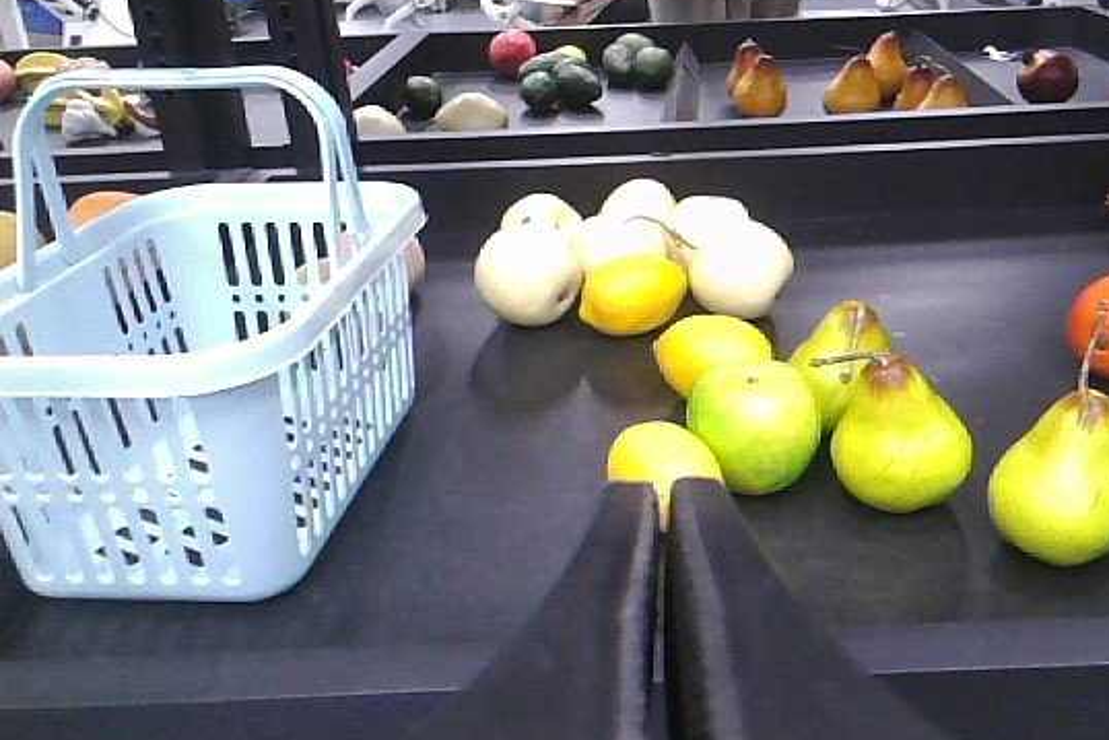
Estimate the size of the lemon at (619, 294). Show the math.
Real size ≈ 8.1 cm
Edge pixels: (582, 294), (683, 294)
Size in the image = 683 - 582 = 101 px
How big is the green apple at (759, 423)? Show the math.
Real size ≈ 8.0 cm
Edge pixels: (721, 365), (796, 478)
Size in the image = √((796 - 721)² + (478 - 365)²) = 136 px
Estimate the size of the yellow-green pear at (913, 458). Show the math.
Real size ≈ 7.5 cm
Edge pixels: (852, 397), (950, 495)
Size in the image = √((950 - 852)² + (495 - 397)²) = 139 px
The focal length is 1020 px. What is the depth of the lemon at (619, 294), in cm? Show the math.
Depth = focal length · real size / size in the image = 1020 · 8.1 / 101 = 81.8 cm
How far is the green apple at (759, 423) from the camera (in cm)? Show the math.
Depth = focal length · real size / size in the image = 1020 · 8.0 / 136 = 60.0 cm
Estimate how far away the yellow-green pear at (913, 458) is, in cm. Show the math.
Depth = focal length · real size / size in the image = 1020 · 7.5 / 139 = 55.0 cm
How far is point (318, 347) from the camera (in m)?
0.534
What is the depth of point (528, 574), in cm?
54.8
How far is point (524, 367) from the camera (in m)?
0.778
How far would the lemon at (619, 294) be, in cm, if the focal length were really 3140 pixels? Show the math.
Depth = focal length · real size / size in the image = 3140 · 8.1 / 101 = 251.8 cm
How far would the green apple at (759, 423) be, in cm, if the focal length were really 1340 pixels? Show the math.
Depth = focal length · real size / size in the image = 1340 · 8.0 / 136 = 78.8 cm
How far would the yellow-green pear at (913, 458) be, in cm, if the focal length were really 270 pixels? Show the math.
Depth = focal length · real size / size in the image = 270 · 7.5 / 139 = 14.6 cm
